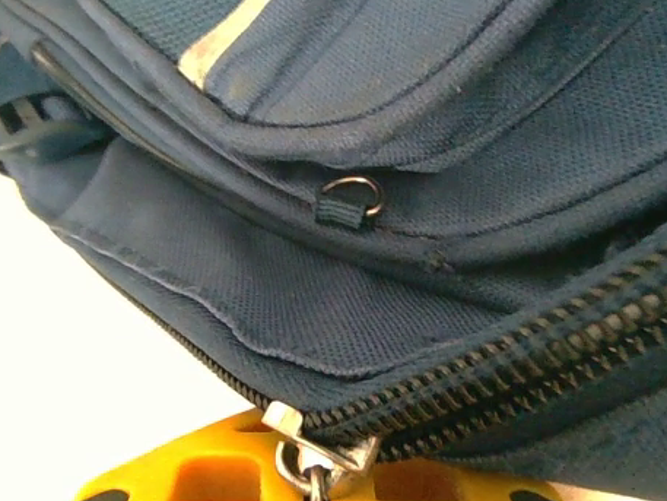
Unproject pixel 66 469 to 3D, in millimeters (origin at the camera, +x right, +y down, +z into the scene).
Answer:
(-135, 111, 291)

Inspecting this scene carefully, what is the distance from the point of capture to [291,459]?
2.81 inches

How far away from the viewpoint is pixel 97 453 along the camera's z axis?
0.915 feet

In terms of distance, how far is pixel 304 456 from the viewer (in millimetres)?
72

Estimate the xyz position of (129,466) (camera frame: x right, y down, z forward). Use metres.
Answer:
(-0.025, 0.026, 0.070)

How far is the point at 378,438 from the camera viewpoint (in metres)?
0.076

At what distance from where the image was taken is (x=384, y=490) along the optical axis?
0.243ft

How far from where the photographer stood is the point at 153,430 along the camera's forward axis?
0.259m

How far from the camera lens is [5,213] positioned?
328 millimetres

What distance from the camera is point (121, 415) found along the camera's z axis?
271mm

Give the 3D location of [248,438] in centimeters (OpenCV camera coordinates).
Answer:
(-1.1, 2.5, 7.7)

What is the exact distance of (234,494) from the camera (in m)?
0.075
